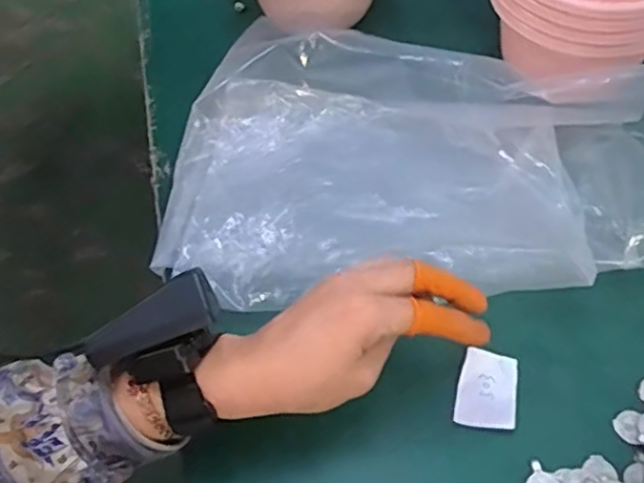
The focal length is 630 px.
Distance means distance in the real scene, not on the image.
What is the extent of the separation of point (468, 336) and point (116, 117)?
1417 mm

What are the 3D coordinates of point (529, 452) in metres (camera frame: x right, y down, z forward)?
(0.126, 0.127, 0.385)

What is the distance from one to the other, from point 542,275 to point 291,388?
0.581 feet

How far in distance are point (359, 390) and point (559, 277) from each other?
0.150 m

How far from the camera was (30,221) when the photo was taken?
1.415 metres

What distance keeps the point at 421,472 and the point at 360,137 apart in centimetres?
26.9

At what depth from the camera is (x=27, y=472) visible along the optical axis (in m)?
0.339

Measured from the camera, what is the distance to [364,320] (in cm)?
33.1

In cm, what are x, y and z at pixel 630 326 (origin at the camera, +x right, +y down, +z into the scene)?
(21.0, 5.8, 43.0)

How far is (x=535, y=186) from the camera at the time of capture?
477 millimetres

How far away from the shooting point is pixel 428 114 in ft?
1.719

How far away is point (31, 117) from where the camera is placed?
1.587m

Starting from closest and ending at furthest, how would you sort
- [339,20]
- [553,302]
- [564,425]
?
[564,425], [553,302], [339,20]

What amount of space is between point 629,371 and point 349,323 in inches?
8.18

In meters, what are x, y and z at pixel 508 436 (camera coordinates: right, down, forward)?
(0.115, 0.120, 0.392)

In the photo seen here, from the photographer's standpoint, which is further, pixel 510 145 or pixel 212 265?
pixel 510 145

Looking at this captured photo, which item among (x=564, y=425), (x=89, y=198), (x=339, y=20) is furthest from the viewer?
(x=89, y=198)

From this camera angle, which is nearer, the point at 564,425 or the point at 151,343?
the point at 151,343

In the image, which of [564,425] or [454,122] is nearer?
[564,425]

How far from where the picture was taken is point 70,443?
342 mm

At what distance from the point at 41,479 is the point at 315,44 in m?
0.365

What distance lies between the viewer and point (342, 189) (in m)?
0.495

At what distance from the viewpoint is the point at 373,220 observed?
47.5 centimetres
